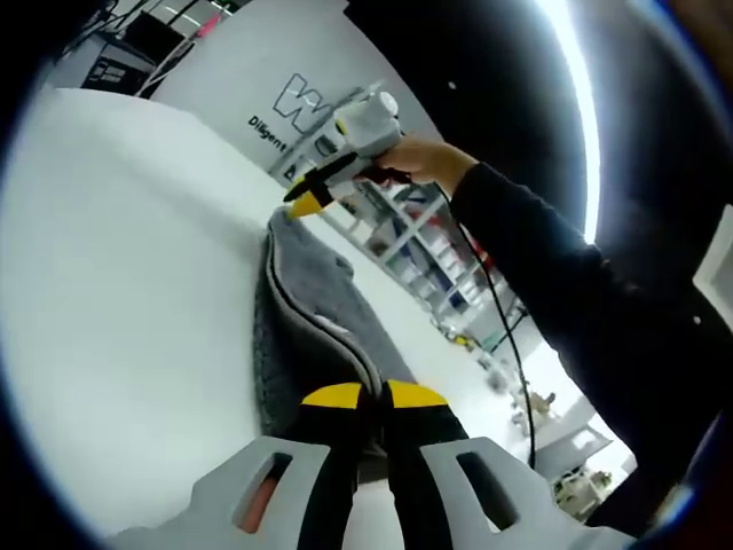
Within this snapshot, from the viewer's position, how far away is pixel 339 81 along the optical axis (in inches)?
81.12

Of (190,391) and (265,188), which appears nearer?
(190,391)

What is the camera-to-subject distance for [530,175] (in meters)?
2.48

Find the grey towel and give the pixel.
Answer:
(304, 332)

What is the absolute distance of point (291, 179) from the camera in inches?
87.06

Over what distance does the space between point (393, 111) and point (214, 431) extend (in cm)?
31.4

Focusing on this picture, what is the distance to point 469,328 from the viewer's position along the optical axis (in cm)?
545.4

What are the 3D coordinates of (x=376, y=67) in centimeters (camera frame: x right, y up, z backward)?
(6.9, 241.8, -208.0)

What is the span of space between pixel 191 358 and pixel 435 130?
357.7 centimetres

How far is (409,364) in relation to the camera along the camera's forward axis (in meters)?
0.36

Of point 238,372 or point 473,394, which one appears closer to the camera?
point 238,372

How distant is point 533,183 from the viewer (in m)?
2.55

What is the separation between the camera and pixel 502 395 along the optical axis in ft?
3.28

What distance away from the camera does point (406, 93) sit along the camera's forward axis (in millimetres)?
2411

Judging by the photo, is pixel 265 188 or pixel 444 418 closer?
pixel 444 418

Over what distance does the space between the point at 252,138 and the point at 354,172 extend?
2485 millimetres

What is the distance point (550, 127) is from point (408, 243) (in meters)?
2.69

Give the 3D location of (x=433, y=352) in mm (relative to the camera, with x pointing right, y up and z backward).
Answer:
(165, -205, -596)
